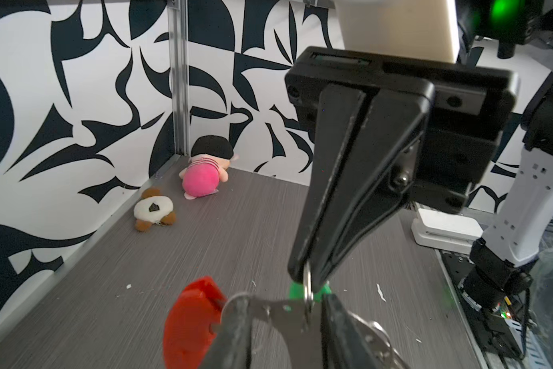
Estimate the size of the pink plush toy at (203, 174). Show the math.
True span ≈ 17.4 cm
Edge pixels: (192, 198), (222, 137)
Span in the image = √((222 - 192)² + (198 - 137)²) = 68 px
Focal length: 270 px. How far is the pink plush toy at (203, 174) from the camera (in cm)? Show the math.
Distance = focal length × true span / span in the image = 270 × 17.4 / 68 = 69.1 cm
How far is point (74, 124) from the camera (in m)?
0.472
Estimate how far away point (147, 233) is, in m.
0.555
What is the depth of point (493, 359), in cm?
45.9
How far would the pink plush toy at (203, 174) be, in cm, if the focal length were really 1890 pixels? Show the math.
Distance = focal length × true span / span in the image = 1890 × 17.4 / 68 = 483.6 cm
